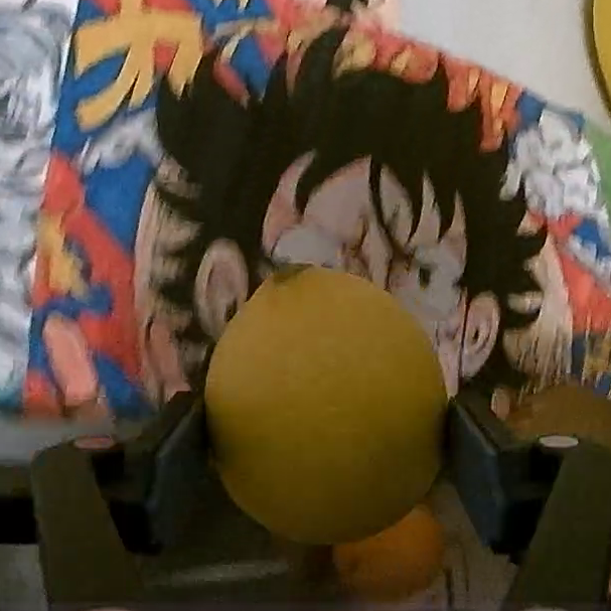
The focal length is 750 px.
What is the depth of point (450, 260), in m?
0.292
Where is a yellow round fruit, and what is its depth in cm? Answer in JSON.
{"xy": [327, 402], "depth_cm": 14.2}
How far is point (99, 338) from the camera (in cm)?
20.1
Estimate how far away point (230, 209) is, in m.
0.239
